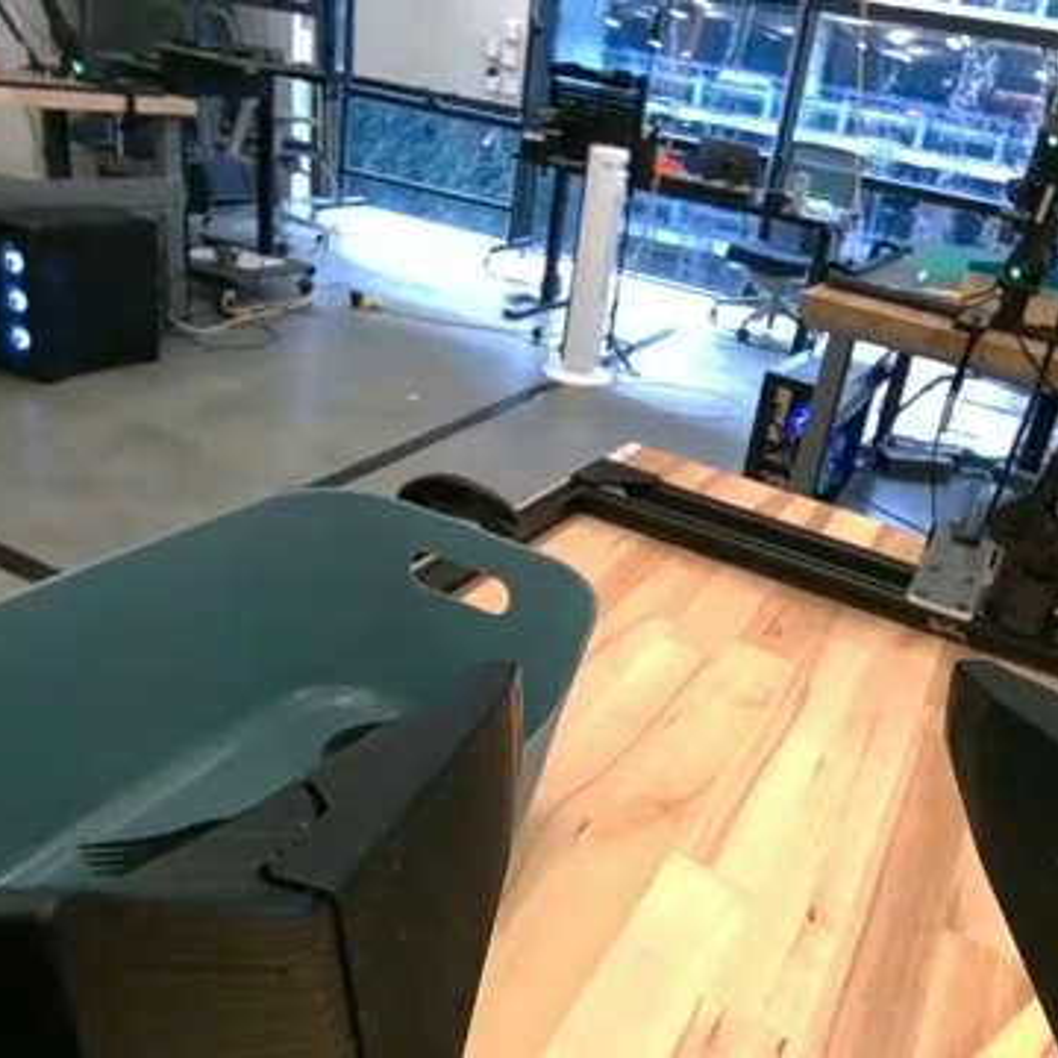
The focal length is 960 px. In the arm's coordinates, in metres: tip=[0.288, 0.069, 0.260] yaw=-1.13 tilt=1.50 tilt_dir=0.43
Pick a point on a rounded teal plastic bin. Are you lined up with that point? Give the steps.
Rounded teal plastic bin: pixel (127, 700)
Going straight down, the gripper lands: below the image
Offset right in the image ≈ -0.206 m
Offset up in the image ≈ 0.255 m
Image right, in the arm's axes = (cos(yaw), sin(yaw)) = (cos(-1.13), sin(-1.13)) = (0.427, -0.904)
Image up, in the arm's axes = (-sin(yaw), cos(yaw)) = (0.904, 0.427)
Move = offset right × image right + offset up × image up = -0.206 × (0.427, -0.904) + 0.255 × (0.904, 0.427) = (0.143, 0.295) m
Target = tip + move = (0.288, 0.069) + (0.143, 0.295) = (0.431, 0.364) m
Length of the move = √(0.143² + 0.295²) = 0.328 m
Lined up (within 0.02 m)? 0.328 ≥ 0.02, so no
